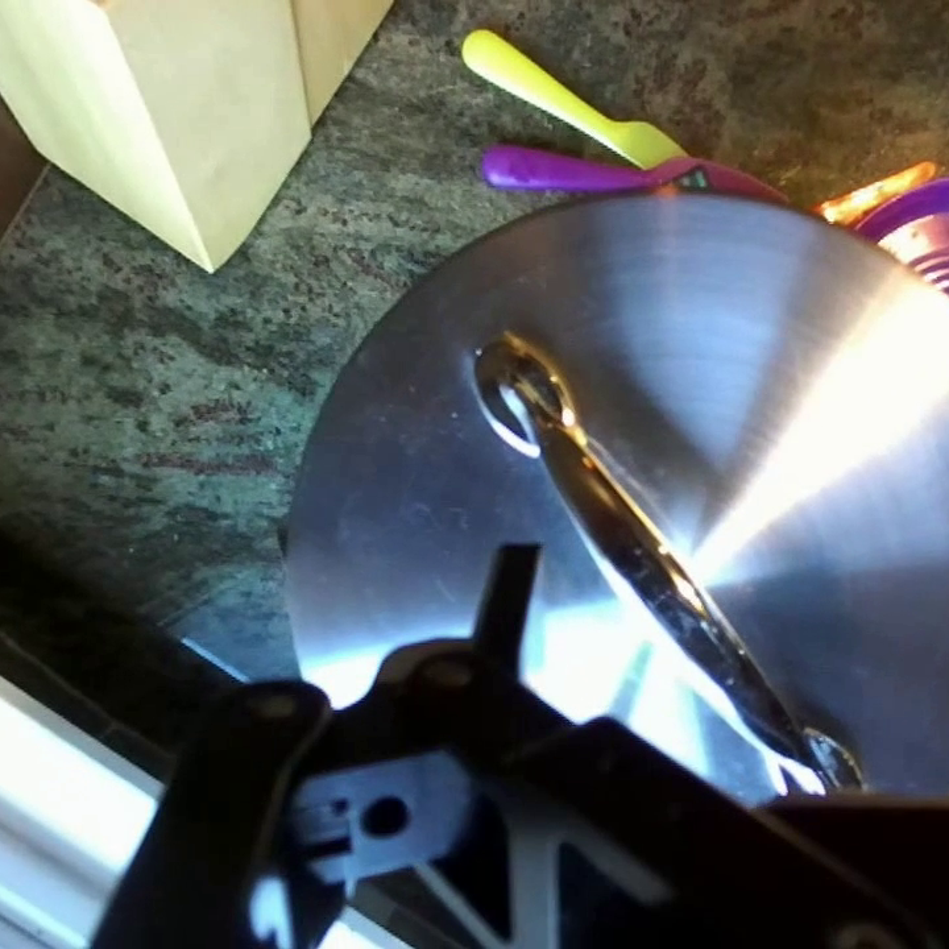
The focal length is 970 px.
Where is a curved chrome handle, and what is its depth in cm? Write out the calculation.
Location: (523, 397)
Endpoints: (485, 345), (805, 766)
Span in pixels = √((805 - 485)² + (766 - 345)²) = 529 px
True span ≈ 12.2 cm
Distance = focal length · true span / span in pixels = 970 · 12.2 / 529 = 22.4 cm
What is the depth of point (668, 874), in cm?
7.8
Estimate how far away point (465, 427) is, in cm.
22.5
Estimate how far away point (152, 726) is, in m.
0.588
